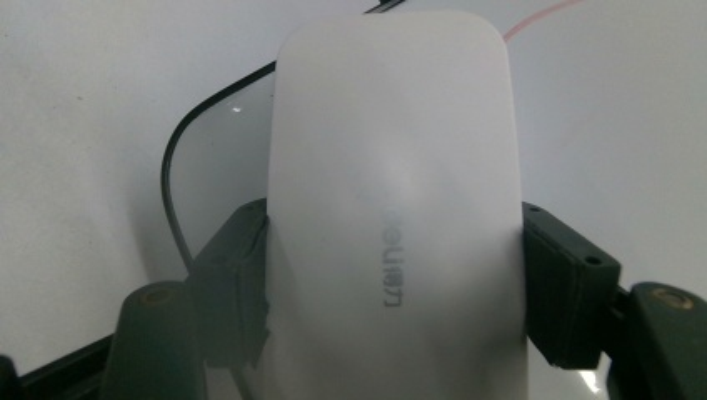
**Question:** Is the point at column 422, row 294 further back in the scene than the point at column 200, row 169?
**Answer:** Nope

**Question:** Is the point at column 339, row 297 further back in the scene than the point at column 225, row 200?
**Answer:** Nope

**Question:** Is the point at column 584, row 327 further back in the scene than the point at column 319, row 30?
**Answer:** Nope

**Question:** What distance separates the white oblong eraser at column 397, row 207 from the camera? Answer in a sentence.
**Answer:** The range from the camera to the white oblong eraser at column 397, row 207 is 7.7cm.

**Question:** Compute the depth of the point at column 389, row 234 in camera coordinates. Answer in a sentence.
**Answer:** The point at column 389, row 234 sits 7.6cm from the camera.

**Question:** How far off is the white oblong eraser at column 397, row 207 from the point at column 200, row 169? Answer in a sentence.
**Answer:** The actual distance between the point at column 200, row 169 and the white oblong eraser at column 397, row 207 is close to 7.5cm.

